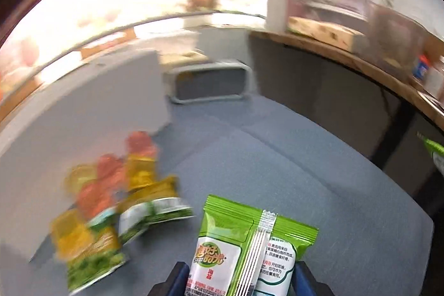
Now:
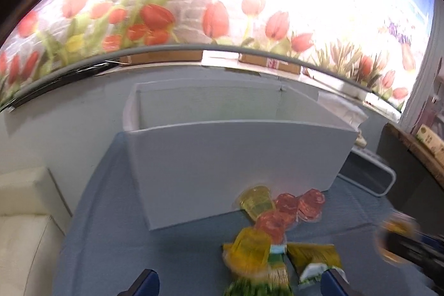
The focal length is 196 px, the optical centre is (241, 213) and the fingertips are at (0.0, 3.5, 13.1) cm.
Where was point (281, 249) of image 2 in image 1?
[106, 213]
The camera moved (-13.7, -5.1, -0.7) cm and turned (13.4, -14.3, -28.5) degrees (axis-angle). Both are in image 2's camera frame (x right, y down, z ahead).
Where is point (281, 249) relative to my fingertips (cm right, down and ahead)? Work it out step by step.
In image 1: (106, 213)
Lens distortion: too large to triangulate
Depth ~ 20.2 cm
Right of the camera = (x - centre x) * depth / focal length = (281 - 241) * 20.2 / 196 = 4.1 cm
Down from the camera = (y - centre y) * depth / focal length = (249 - 213) * 20.2 / 196 = 3.7 cm
From the fingertips = (right, down, depth) - fingertips = (4.1, 3.7, 20.2) - (0.0, 3.5, 13.1) = (4.1, 0.2, 7.1) cm
Is that point where the fingertips would close? no
